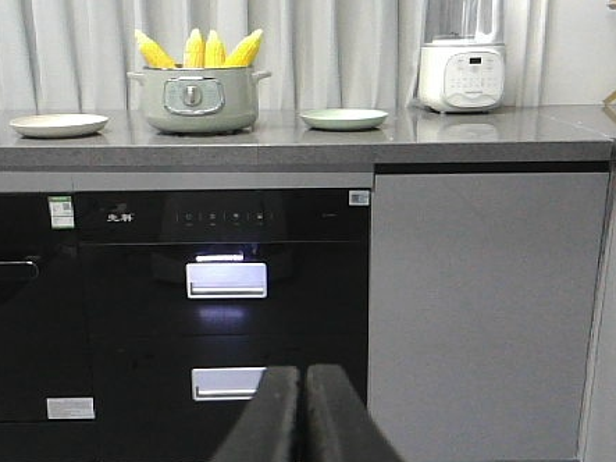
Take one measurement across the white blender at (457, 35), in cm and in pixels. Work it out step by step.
True span ≈ 20.6 cm
Opposite edges: (425, 35), (503, 36)
Apparent span = √((503 − 425)² + (36 − 35)²) = 78 px
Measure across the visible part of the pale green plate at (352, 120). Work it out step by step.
True span ≈ 17.8 cm
Opposite edges: (302, 120), (385, 120)
Apparent span = 385 − 302 = 83 px
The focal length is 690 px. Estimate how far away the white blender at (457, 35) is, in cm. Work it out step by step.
Depth = focal length × true span / apparent span = 690 × 20.6 / 78 = 182.2 cm
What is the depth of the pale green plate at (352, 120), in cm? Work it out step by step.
Depth = focal length × true span / apparent span = 690 × 17.8 / 83 = 148.0 cm
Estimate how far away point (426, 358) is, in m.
1.446
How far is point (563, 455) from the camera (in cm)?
152.4
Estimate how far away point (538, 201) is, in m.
1.341
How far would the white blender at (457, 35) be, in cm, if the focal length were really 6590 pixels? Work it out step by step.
Depth = focal length × true span / apparent span = 6590 × 20.6 / 78 = 1740.4 cm
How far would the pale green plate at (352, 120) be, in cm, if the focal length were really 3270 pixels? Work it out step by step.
Depth = focal length × true span / apparent span = 3270 × 17.8 / 83 = 701.3 cm
